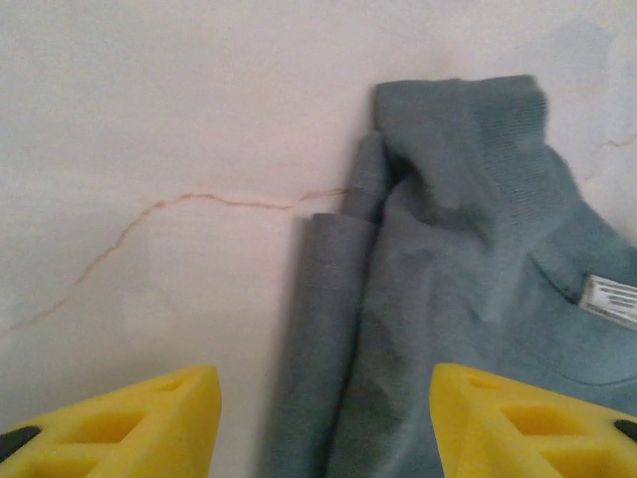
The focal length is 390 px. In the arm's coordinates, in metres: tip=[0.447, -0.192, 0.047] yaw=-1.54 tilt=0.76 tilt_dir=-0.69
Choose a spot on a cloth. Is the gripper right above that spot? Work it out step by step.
Cloth: at (474, 258)
Spot straight below the gripper: (282, 365)
Error right in the image ≈ 0.053 m
Error up in the image ≈ 0.030 m
Image right, in the arm's axes = (cos(yaw), sin(yaw)) = (cos(-1.54), sin(-1.54)) = (0.031, -1.000)
Image up, in the arm's axes = (-sin(yaw), cos(yaw)) = (1.000, 0.031)
Move = error right * image right + error up * image up = 0.053 * (0.031, -1.000) + 0.030 * (1.000, 0.031) = (0.032, -0.052) m
New position = tip + move = (0.447, -0.192) + (0.032, -0.052) = (0.479, -0.244) m
Length of the move = sqrt(0.032^2 + (-0.052)^2) = 0.061 m
Lined up (within 0.02 m)? 0.061 >= 0.02, so no
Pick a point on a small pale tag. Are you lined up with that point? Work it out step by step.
Small pale tag: at (611, 299)
Spot straight below the gripper: (282, 365)
Error right in the image ≈ 0.135 m
Error up in the image ≈ 0.014 m
Image right, in the arm's axes = (cos(yaw), sin(yaw)) = (cos(-1.54), sin(-1.54)) = (0.031, -1.000)
Image up, in the arm's axes = (-sin(yaw), cos(yaw)) = (1.000, 0.031)
Move = error right * image right + error up * image up = 0.135 * (0.031, -1.000) + 0.014 * (1.000, 0.031) = (0.018, -0.135) m
New position = tip + move = (0.447, -0.192) + (0.018, -0.135) = (0.465, -0.327) m
Length of the move = sqrt(0.018^2 + (-0.135)^2) = 0.136 m
Lined up (within 0.02 m)? 0.136 >= 0.02, so no
